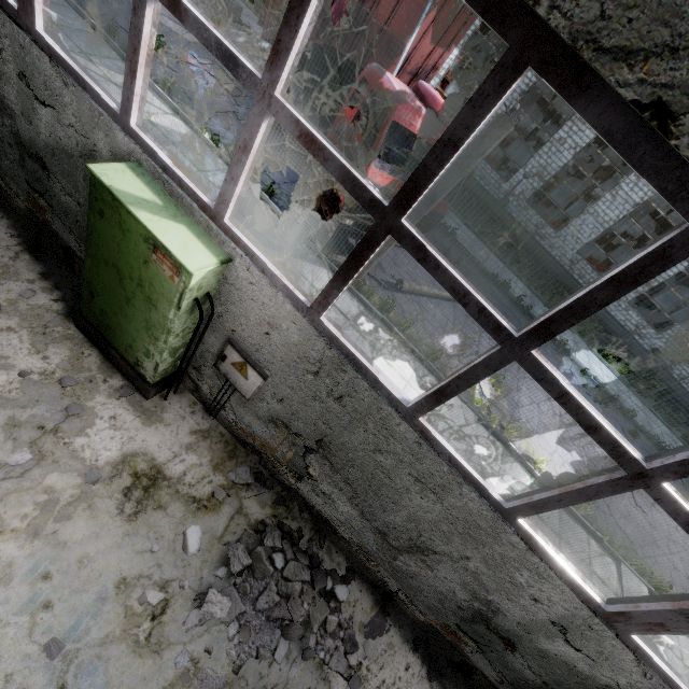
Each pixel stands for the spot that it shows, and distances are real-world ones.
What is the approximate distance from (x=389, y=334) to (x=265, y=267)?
5777mm

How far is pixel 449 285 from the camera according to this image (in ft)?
8.29

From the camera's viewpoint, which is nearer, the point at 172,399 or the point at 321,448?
the point at 321,448

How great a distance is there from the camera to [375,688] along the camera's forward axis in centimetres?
422

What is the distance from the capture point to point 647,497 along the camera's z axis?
38.6ft

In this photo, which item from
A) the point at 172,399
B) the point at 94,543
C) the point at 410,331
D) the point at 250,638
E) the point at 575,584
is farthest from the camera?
the point at 410,331

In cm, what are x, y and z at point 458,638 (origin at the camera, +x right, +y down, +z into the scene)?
(149, 387, 453)

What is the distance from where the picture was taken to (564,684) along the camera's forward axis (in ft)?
12.8

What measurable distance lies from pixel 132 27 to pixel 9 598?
197 inches

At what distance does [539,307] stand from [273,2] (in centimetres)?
1638

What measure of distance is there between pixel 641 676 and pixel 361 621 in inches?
116

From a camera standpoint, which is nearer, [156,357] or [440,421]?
[156,357]

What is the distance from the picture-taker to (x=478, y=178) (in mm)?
22453

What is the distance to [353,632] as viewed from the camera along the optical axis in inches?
174

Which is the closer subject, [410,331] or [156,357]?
[156,357]

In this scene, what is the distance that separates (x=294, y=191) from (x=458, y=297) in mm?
8867

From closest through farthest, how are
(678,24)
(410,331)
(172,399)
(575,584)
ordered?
(678,24)
(575,584)
(172,399)
(410,331)

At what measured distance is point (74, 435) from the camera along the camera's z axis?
13.0ft

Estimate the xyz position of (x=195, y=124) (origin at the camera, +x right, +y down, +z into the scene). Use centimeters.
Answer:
(-386, -570, 891)

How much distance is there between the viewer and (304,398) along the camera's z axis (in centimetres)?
383

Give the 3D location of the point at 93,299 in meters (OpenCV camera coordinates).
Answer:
(-3.01, -0.53, 4.12)

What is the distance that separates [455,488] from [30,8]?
6.07 meters

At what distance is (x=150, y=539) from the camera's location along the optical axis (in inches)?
151
